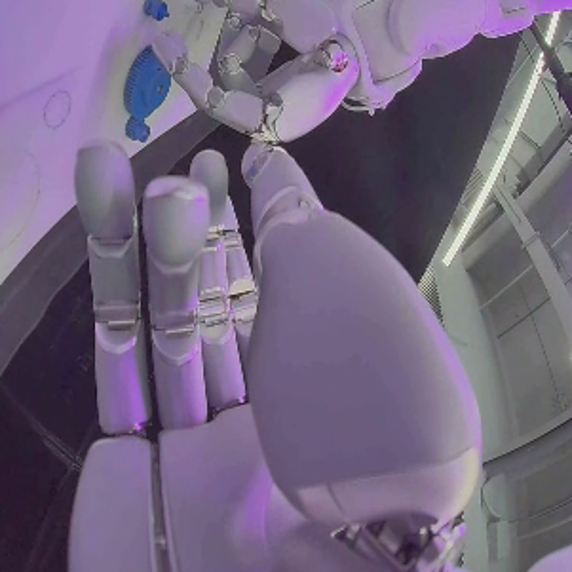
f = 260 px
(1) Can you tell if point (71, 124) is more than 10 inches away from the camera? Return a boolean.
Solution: False
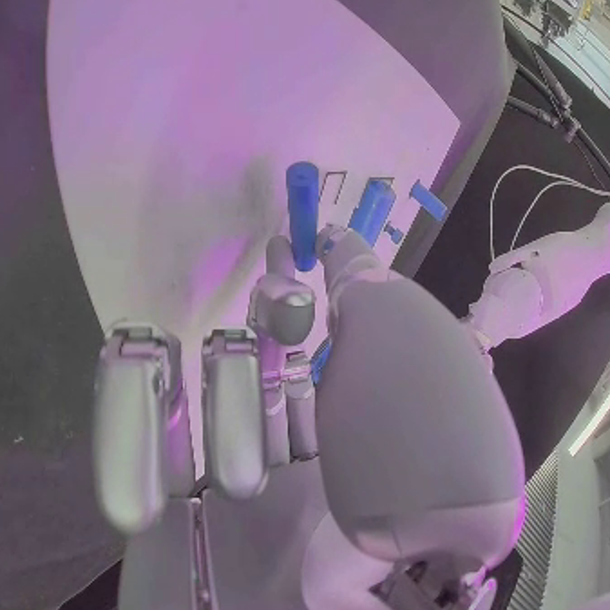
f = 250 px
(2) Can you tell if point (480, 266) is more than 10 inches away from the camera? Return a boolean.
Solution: True
